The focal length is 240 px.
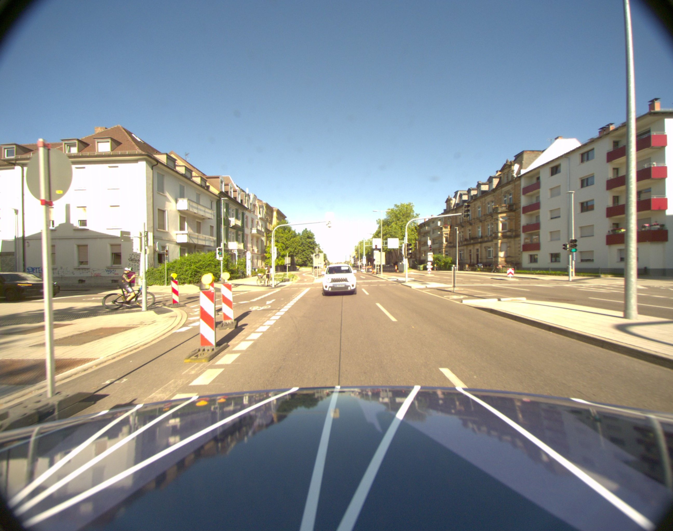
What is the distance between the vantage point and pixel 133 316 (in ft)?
28.9

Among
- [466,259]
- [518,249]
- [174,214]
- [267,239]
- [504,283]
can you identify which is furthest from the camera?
[267,239]

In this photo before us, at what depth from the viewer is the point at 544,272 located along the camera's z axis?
92.2 ft

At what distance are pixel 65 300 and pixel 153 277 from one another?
6.81 meters

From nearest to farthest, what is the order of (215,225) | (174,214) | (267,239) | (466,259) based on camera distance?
(174,214) → (215,225) → (466,259) → (267,239)

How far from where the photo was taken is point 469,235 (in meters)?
49.1

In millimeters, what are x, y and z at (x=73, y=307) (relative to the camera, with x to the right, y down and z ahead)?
(-12370, 1828, 11046)

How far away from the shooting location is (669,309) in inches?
316

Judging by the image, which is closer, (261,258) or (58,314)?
(58,314)

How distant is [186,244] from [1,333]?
21.8m

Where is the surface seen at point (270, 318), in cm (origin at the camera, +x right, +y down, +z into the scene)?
(-229, 171, 801)

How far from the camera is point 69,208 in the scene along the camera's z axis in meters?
21.4

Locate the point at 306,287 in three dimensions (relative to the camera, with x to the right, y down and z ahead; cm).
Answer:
(-261, 159, 1949)

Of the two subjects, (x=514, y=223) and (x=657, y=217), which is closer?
(x=657, y=217)

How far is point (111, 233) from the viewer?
21.1 m

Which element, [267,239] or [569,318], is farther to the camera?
[267,239]

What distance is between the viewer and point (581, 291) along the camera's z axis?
44.3ft

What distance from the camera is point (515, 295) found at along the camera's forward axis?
39.3ft

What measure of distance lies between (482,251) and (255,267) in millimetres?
42021

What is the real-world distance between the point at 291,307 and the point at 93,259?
2305 centimetres

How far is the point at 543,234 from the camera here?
102 ft

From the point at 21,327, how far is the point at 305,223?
1553 cm

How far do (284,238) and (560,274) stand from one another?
46935mm
